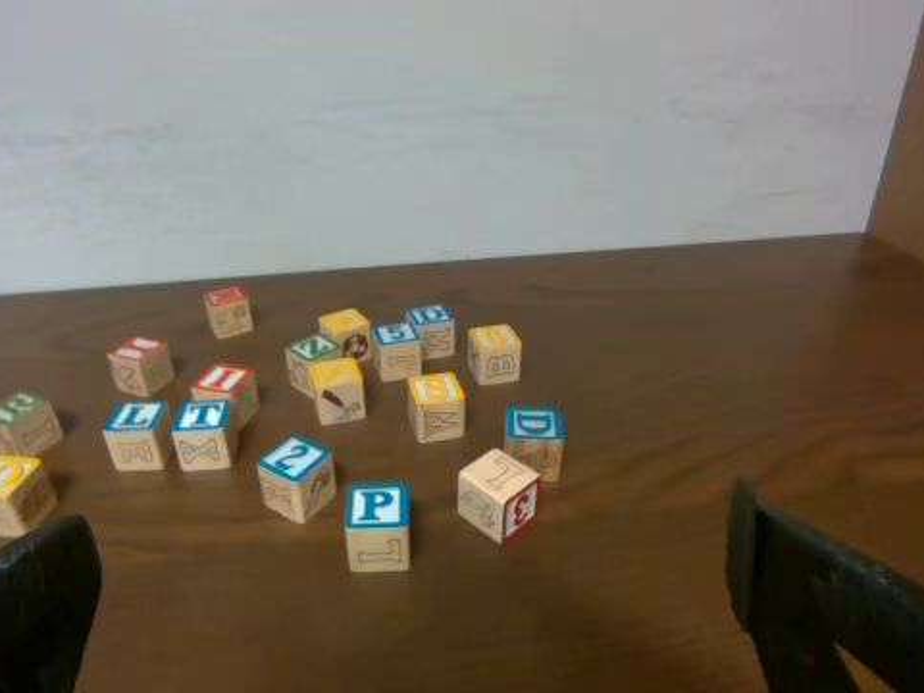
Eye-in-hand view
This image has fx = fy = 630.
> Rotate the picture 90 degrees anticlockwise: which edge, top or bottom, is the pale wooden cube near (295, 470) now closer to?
bottom
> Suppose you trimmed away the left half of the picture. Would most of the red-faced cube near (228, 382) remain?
no
